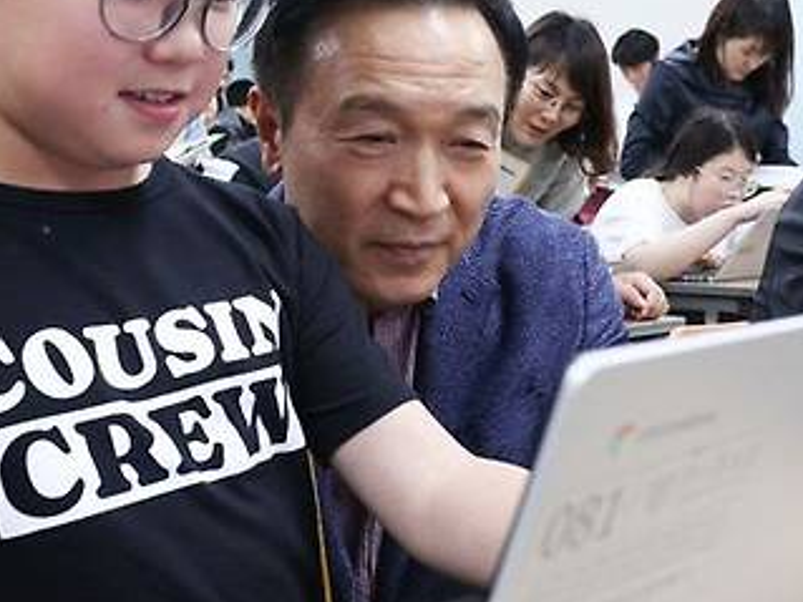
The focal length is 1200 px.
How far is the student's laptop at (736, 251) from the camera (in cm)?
297.7
